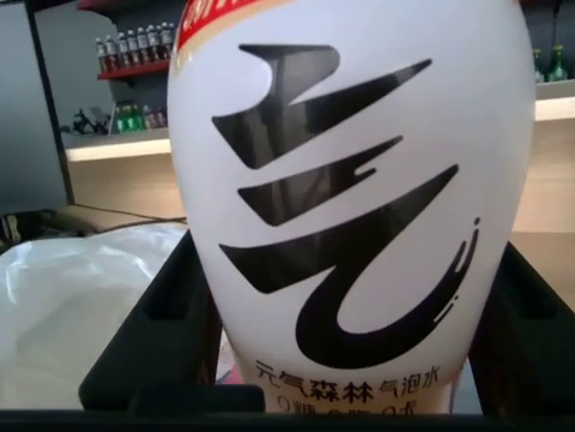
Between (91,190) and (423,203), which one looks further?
(91,190)

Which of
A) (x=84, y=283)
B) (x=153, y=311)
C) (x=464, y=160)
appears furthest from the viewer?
(x=84, y=283)

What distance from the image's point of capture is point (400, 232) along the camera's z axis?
0.062 metres

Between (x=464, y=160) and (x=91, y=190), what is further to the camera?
(x=91, y=190)

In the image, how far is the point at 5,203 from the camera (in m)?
0.628

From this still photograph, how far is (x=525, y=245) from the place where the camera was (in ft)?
1.492

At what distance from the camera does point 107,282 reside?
1.116 feet

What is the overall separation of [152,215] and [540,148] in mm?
623

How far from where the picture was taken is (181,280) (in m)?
0.094

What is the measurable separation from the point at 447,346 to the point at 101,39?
2378 millimetres

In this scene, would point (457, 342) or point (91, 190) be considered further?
point (91, 190)

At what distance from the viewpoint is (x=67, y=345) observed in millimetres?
322

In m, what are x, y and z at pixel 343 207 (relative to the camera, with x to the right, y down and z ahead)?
(0.009, -0.001, 0.061)

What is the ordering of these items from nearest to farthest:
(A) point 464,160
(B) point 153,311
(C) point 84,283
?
(A) point 464,160 → (B) point 153,311 → (C) point 84,283

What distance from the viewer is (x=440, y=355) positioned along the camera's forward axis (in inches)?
3.06

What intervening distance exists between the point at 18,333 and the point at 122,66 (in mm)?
2032

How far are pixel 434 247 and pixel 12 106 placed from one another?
0.704 m

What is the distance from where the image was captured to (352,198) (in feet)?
0.197

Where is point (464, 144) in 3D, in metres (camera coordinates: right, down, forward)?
(0.027, -0.011, 0.059)

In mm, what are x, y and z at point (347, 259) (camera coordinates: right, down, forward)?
(10, 7, 65)

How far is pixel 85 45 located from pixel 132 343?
246.8 cm

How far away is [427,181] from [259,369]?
5.3 centimetres

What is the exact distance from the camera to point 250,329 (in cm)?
7.9
